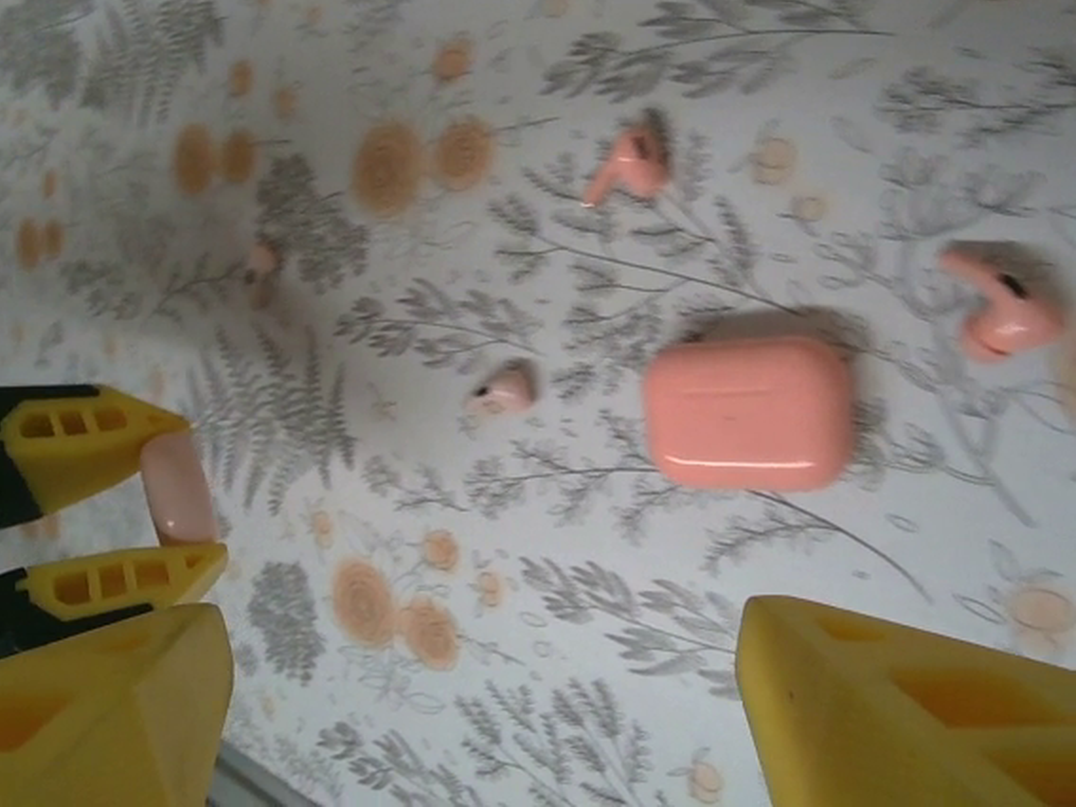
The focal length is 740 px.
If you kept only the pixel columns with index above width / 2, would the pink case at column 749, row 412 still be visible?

Yes.

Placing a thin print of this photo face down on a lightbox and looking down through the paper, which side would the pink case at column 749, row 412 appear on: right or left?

Left.

